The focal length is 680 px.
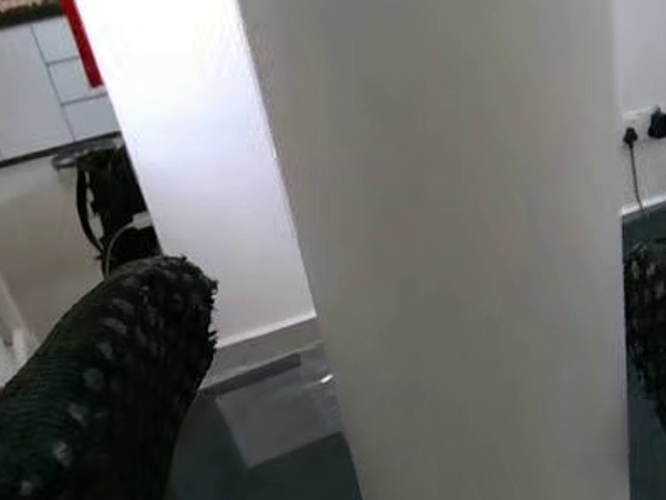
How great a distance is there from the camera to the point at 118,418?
71 mm

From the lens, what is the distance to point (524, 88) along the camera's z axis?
2.51 inches

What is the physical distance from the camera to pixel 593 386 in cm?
8.1

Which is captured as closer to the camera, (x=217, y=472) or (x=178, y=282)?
(x=178, y=282)

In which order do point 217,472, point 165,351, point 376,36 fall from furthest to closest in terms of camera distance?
point 217,472 > point 165,351 > point 376,36

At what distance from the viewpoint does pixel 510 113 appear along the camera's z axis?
0.211 feet

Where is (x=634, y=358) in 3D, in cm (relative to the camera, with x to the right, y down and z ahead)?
(4.1, 1.5, 9.0)

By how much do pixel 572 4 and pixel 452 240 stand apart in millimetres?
25

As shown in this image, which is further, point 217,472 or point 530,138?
point 217,472

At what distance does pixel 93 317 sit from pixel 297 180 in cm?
2.8

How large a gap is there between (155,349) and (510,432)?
4.3 centimetres

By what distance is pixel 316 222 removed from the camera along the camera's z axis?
3.02 inches

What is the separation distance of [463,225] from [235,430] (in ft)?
1.06

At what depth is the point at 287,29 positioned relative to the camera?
0.07 meters

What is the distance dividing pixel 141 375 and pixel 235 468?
0.28 metres

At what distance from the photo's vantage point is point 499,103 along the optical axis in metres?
0.06

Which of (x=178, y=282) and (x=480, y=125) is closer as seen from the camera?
(x=480, y=125)

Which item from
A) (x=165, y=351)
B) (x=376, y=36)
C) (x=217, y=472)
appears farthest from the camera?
(x=217, y=472)

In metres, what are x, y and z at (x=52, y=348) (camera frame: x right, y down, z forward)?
(-0.030, 0.011, 0.074)

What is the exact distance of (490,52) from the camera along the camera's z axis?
0.06m

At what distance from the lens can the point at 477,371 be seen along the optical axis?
7.5 centimetres

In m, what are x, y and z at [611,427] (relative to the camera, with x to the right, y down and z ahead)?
(0.035, 0.022, 0.084)
